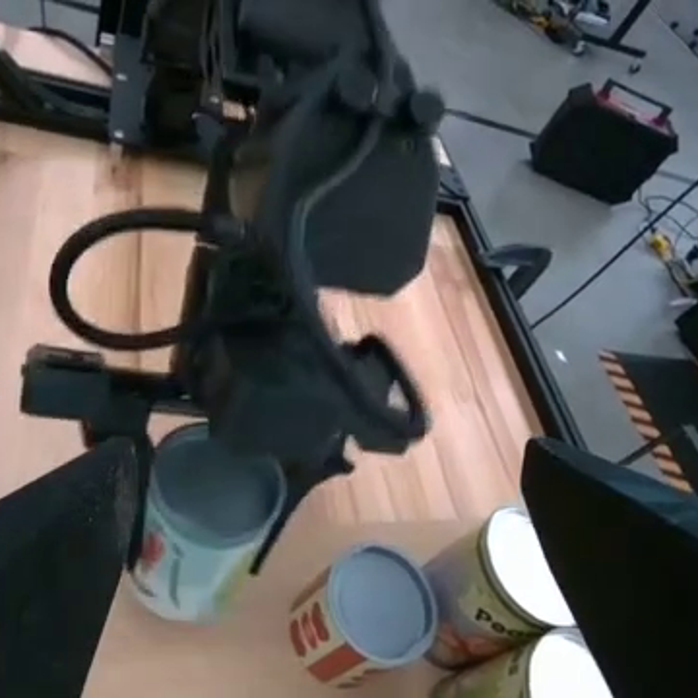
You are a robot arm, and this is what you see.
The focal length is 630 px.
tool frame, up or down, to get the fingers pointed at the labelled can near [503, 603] down
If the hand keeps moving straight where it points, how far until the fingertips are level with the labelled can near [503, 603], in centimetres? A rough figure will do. approx. 16 cm
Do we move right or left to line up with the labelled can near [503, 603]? right
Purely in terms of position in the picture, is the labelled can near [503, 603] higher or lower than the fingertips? lower
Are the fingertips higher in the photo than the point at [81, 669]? yes
